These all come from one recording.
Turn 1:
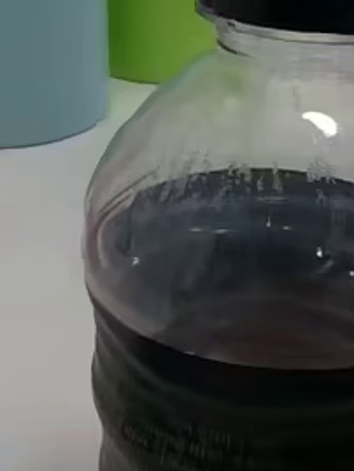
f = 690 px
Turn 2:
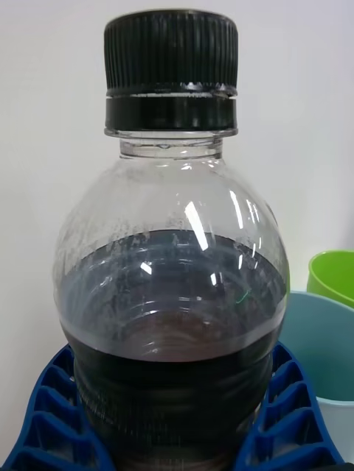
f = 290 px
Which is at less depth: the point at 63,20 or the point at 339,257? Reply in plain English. The point at 63,20 is nearer.
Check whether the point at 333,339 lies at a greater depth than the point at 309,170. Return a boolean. false
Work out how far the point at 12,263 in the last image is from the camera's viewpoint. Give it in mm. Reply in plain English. Estimated at 262 millimeters.
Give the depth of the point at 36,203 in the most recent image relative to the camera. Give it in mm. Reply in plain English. 258 millimeters or so.
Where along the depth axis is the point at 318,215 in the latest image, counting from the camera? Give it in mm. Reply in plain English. 515 millimeters or so.
